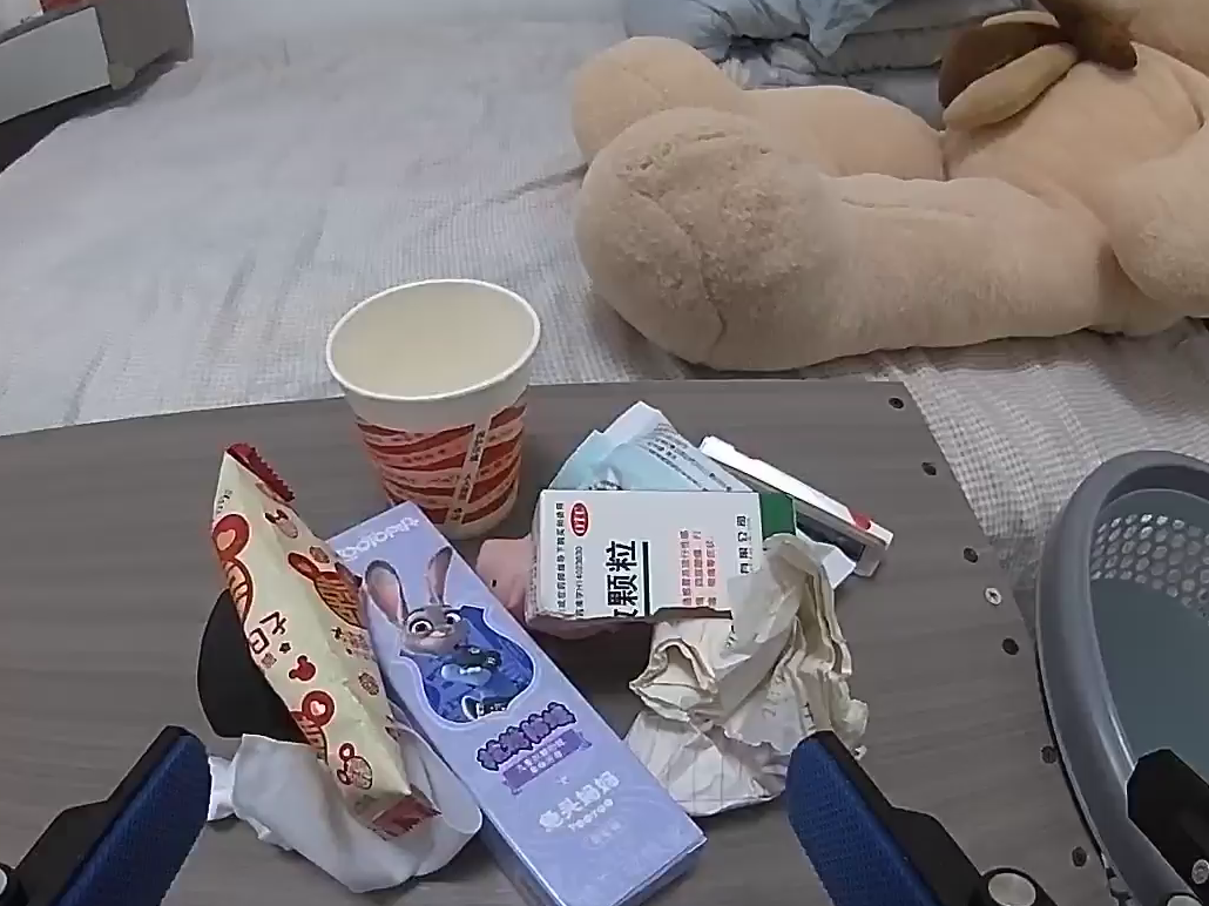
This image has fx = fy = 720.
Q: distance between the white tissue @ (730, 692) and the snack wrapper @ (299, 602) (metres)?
about 0.116 metres
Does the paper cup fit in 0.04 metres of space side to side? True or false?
false
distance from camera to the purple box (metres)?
about 0.175 metres
